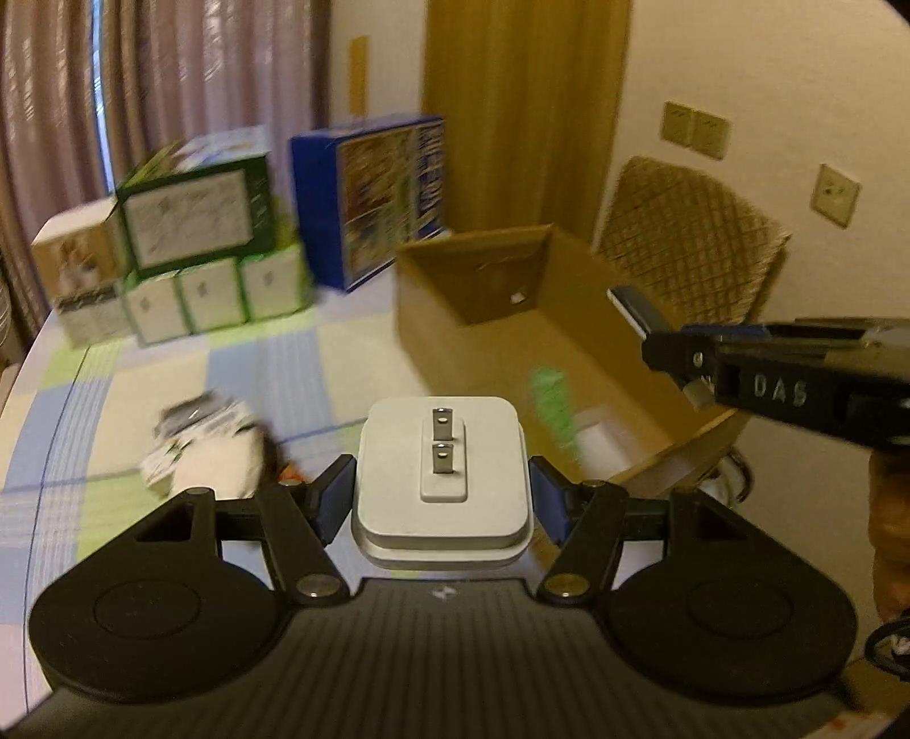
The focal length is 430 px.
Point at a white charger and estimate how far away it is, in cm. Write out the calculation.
Pixel: (443, 488)
Endpoints: (356, 484), (528, 482)
Apparent size = √((528 - 356)² + (484 - 482)²) = 172 px
Actual size ≈ 5.6 cm
Depth = focal length × actual size / apparent size = 430 × 5.6 / 172 = 14.0 cm
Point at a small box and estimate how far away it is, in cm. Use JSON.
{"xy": [210, 288], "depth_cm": 48.7}
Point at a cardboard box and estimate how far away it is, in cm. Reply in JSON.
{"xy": [368, 183], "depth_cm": 55.2}
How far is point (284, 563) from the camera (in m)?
0.066
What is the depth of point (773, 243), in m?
0.560
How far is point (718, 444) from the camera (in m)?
0.300
